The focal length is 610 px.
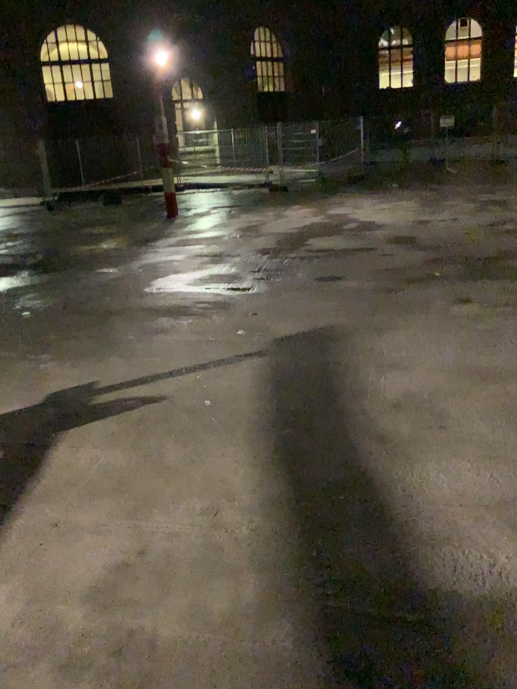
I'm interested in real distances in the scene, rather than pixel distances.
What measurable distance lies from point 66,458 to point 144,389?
28.6 inches

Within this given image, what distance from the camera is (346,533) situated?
6.62 ft

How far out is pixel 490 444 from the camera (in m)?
2.45

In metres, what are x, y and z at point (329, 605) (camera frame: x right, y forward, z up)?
(0.20, 1.73, -0.73)

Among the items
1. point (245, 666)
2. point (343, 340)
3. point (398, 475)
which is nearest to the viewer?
point (245, 666)

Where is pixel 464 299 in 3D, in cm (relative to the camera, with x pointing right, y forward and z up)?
(154, 457, 33)

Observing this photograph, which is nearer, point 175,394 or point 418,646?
point 418,646

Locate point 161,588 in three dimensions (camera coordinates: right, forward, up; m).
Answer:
(-0.29, 1.84, -0.73)

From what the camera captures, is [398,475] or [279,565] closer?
[279,565]

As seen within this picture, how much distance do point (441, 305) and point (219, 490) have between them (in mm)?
2743

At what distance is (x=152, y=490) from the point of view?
2358mm

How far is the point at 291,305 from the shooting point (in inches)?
189

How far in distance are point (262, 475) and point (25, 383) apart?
5.85ft

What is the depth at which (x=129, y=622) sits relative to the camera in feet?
5.68

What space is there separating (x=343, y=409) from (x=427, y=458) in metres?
0.56

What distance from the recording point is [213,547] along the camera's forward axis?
1999mm

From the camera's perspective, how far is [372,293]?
4958mm

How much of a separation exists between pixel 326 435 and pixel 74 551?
1117 mm

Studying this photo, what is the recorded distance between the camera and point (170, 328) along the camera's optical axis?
173 inches

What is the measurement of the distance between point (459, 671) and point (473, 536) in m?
0.52

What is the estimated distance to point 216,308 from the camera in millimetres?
4881

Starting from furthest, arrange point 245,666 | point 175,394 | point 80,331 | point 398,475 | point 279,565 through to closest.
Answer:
point 80,331, point 175,394, point 398,475, point 279,565, point 245,666

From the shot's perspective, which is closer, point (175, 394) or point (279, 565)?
point (279, 565)
